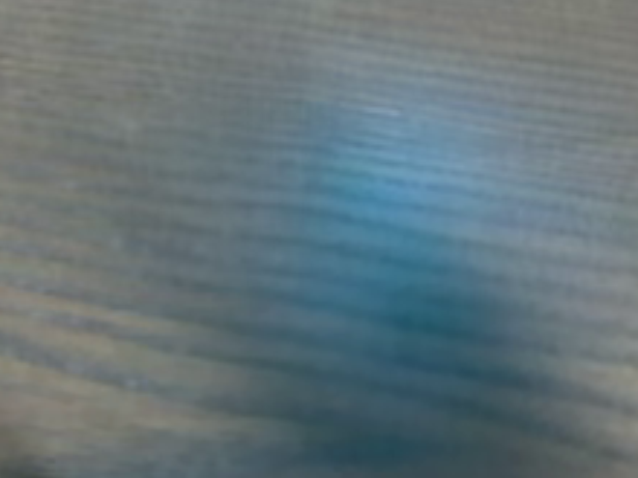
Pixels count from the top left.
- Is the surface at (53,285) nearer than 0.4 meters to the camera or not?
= Yes
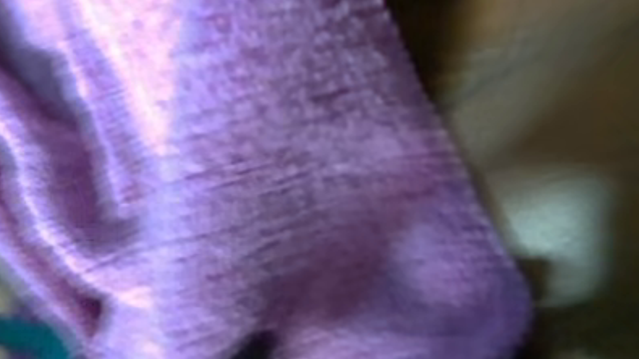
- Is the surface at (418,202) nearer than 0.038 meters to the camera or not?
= No
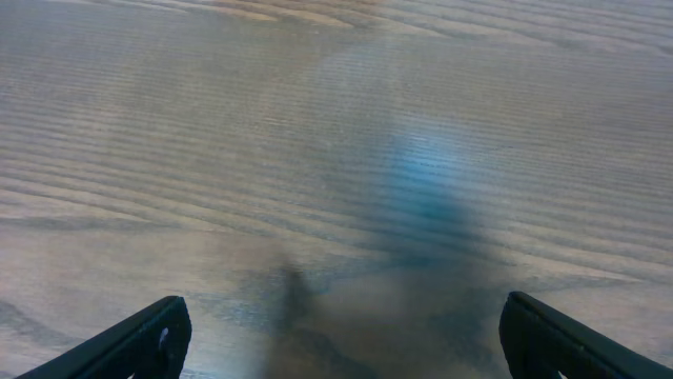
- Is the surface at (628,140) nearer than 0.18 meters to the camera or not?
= No
